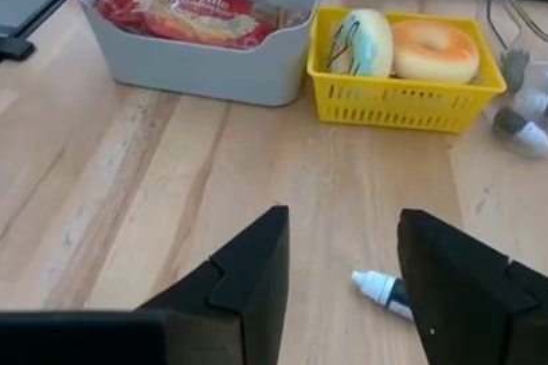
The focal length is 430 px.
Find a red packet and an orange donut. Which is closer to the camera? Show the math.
Red packet: pixel (184, 2), depth ~ 39.3 cm
Orange donut: pixel (435, 48), depth ~ 35.4 cm
Comparison: 35.4 < 39.3
Closer to the camera: orange donut
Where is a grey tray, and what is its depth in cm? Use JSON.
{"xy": [206, 66], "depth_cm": 36.3}
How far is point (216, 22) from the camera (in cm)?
39.2
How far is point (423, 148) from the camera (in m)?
0.36
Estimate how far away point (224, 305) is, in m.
0.06
